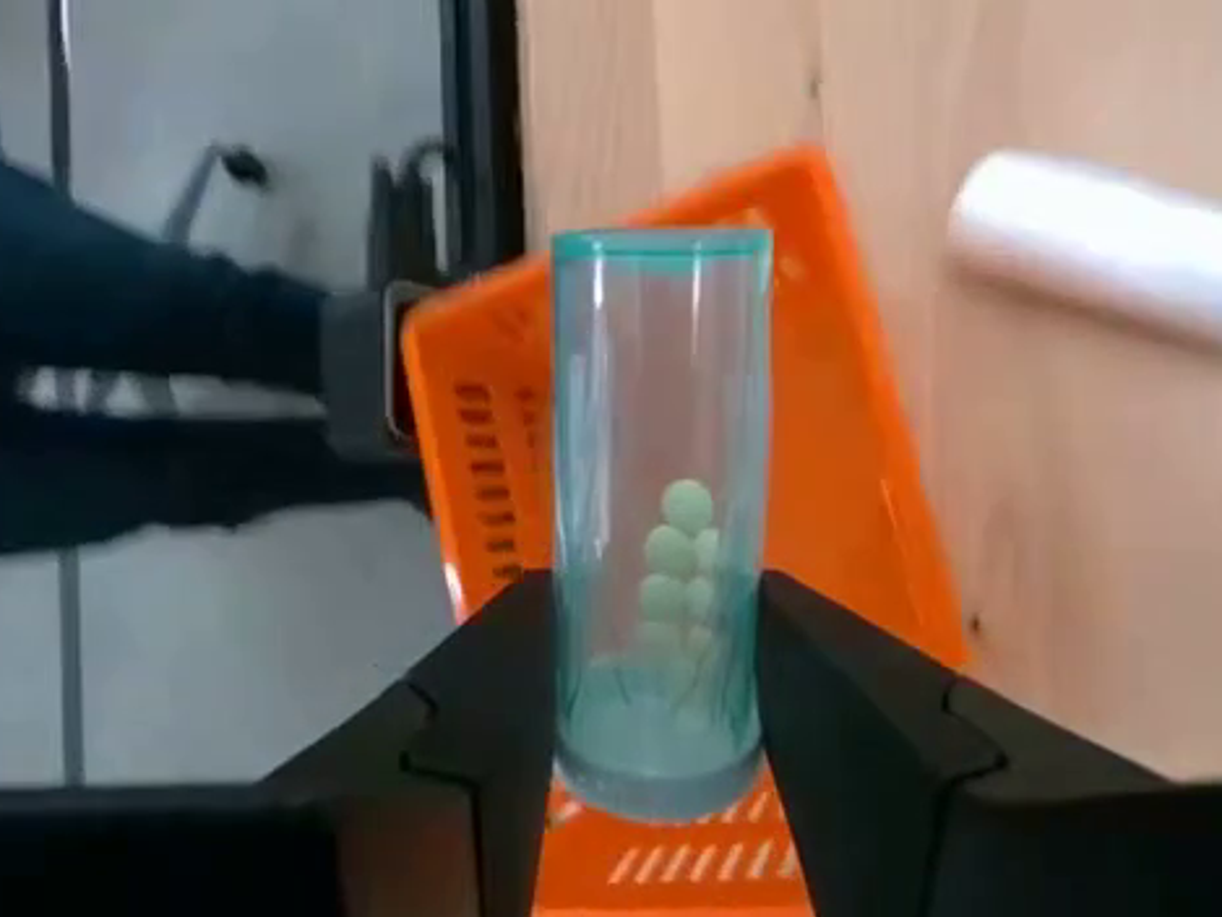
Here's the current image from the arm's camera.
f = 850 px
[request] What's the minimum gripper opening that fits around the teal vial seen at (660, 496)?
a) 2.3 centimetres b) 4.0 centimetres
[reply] a
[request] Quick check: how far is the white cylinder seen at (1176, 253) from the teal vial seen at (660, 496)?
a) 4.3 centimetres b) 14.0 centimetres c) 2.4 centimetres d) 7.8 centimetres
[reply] b
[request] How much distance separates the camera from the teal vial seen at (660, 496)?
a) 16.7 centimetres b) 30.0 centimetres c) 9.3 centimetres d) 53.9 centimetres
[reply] c
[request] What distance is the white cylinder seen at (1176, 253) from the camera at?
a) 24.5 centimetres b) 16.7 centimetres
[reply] b
